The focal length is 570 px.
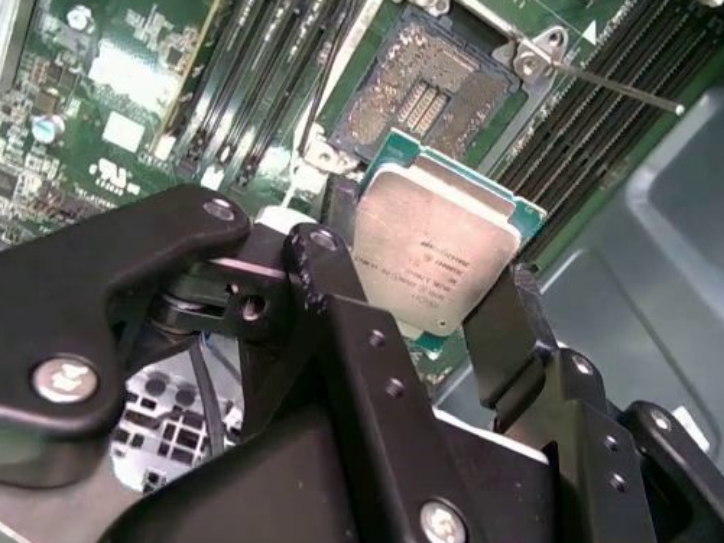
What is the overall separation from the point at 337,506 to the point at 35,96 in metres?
0.215

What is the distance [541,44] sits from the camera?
0.679ft

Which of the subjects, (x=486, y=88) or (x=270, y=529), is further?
(x=486, y=88)

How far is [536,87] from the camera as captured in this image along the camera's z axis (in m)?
0.215

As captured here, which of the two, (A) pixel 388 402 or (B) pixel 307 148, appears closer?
(A) pixel 388 402

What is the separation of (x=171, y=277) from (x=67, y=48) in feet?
0.527

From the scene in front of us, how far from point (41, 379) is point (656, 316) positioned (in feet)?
0.623

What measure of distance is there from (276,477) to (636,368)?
6.42 inches

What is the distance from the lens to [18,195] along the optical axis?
24.1 centimetres

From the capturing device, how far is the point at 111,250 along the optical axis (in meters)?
0.084

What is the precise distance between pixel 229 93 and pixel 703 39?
17.6 centimetres

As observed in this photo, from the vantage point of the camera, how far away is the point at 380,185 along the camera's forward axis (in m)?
0.136

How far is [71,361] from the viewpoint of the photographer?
6.4cm

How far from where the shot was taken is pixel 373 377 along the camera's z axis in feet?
0.255

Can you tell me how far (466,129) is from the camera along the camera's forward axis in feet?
0.733

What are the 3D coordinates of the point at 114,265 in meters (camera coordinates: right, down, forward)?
(-0.035, -0.001, 0.082)

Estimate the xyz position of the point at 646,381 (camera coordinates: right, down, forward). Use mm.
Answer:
(94, 37, 185)

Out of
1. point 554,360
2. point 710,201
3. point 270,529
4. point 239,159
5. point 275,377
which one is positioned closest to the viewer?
point 270,529

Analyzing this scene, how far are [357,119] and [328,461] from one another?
0.170 meters

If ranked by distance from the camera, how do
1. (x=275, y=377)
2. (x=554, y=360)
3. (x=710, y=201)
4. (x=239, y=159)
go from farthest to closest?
1. (x=239, y=159)
2. (x=710, y=201)
3. (x=554, y=360)
4. (x=275, y=377)

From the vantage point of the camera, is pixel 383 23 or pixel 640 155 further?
pixel 640 155

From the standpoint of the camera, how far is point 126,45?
0.209 metres

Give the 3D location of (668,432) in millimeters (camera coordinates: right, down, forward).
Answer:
(60, 31, 108)
